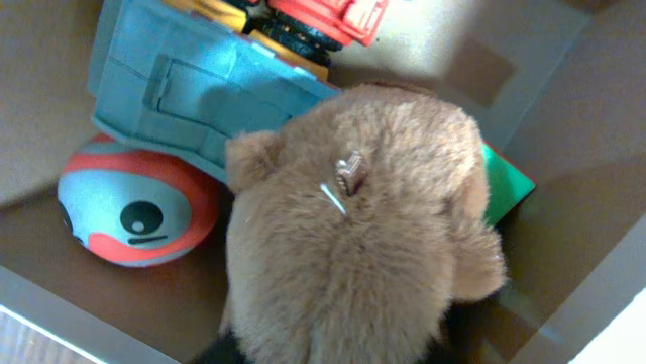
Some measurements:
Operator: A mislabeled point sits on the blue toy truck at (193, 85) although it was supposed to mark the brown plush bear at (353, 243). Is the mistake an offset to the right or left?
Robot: Left
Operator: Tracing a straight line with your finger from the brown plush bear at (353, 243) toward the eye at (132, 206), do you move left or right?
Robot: Left
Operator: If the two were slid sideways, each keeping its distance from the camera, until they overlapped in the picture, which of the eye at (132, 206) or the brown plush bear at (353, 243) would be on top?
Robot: The brown plush bear
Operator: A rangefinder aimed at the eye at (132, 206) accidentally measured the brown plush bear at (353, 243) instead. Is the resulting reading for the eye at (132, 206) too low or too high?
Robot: Too low
